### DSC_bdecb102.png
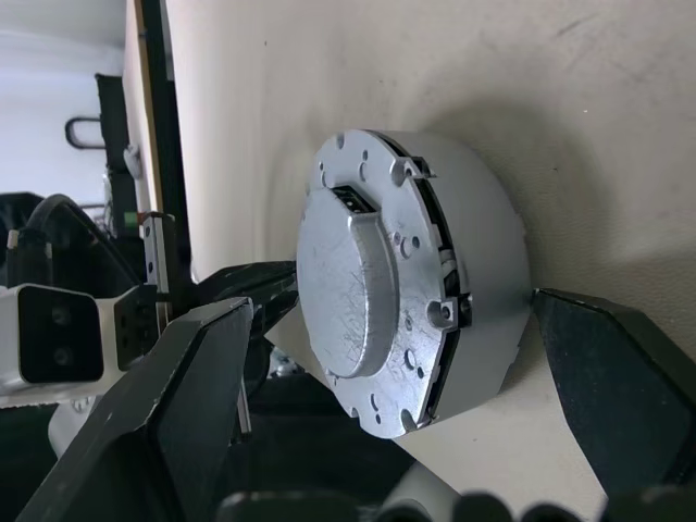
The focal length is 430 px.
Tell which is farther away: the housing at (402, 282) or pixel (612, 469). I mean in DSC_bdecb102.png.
the housing at (402, 282)

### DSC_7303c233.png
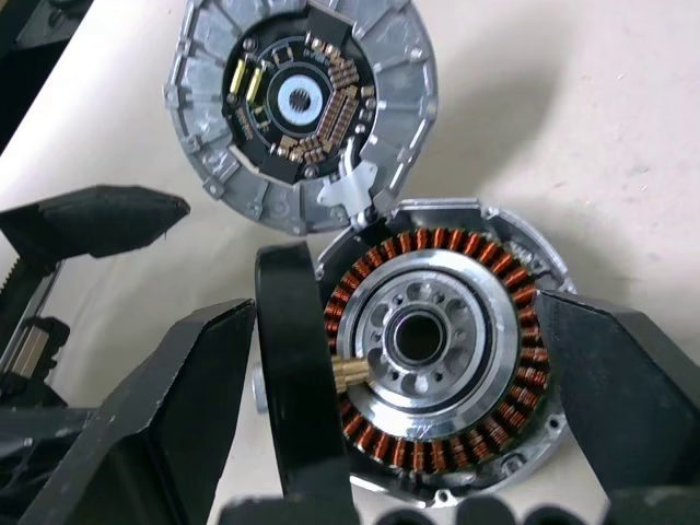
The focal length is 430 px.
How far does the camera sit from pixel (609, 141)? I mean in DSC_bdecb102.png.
roughly 8.8 cm

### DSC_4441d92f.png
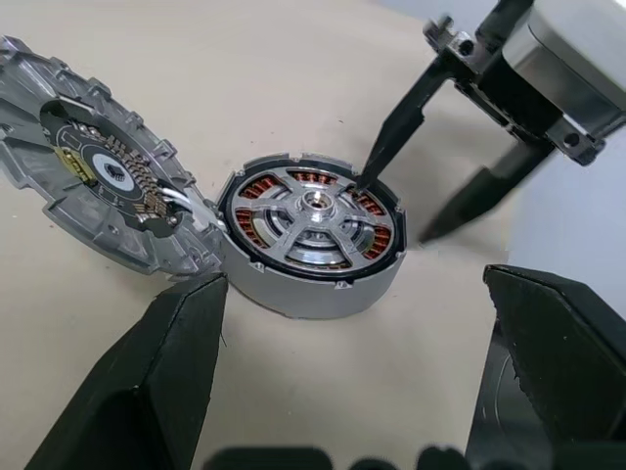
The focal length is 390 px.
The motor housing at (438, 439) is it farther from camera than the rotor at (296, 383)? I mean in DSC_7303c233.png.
yes

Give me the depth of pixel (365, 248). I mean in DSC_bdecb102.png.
roughly 10.2 cm

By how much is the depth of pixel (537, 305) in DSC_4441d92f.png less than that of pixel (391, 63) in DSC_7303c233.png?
6.6 cm

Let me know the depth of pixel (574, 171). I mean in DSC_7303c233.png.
roughly 16.4 cm

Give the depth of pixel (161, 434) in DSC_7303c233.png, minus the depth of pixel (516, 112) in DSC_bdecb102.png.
-4.7 cm

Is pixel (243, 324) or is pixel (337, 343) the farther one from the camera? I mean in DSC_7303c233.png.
pixel (337, 343)

